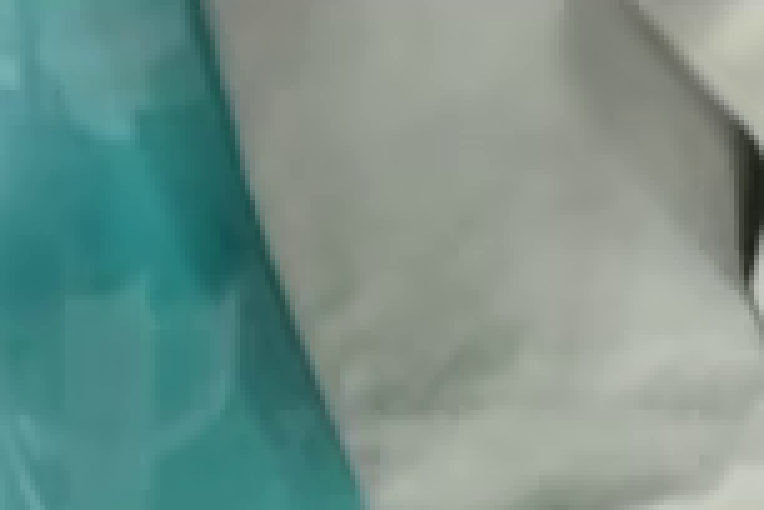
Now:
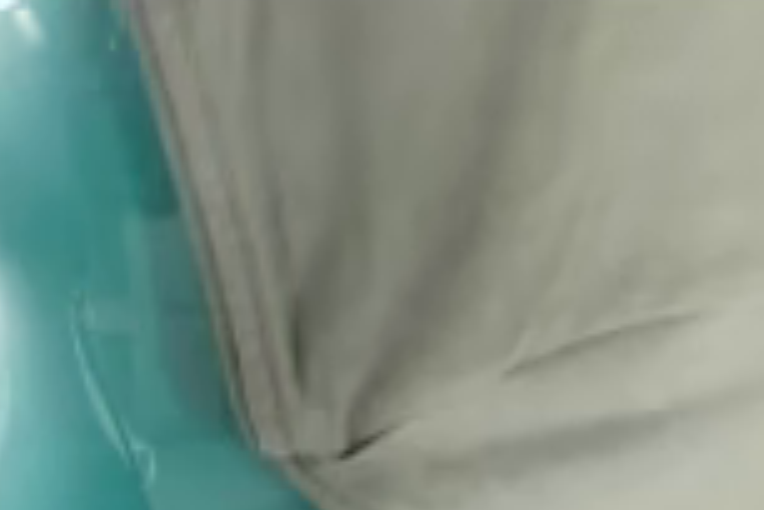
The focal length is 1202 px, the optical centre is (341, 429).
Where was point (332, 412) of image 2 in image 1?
moved
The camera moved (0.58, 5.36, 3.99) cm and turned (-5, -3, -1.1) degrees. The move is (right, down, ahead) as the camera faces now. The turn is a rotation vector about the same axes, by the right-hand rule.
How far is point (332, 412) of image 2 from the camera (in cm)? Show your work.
In image 1: it moved, so can't triangulate
Estimated depth ≈ 25.1 cm
